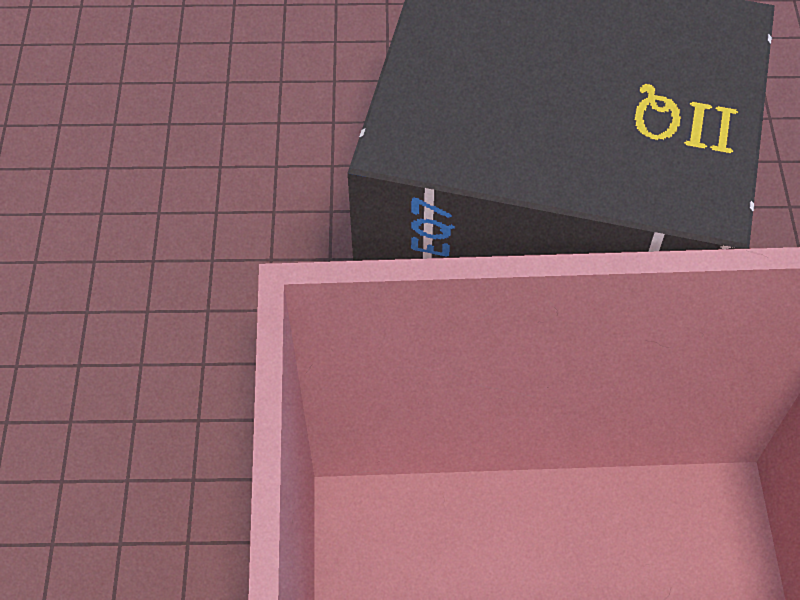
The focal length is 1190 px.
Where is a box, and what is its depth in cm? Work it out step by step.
Location: (562, 129)
Edges: (362, 130), (761, 130)
Size in pixels = 761 − 362 = 399 px
True size ≈ 8.0 cm
Depth = focal length × true size / size in pixels = 1190 × 8.0 / 399 = 23.9 cm
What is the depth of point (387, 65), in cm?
24.8
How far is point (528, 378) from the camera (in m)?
0.245
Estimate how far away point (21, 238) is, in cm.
32.4
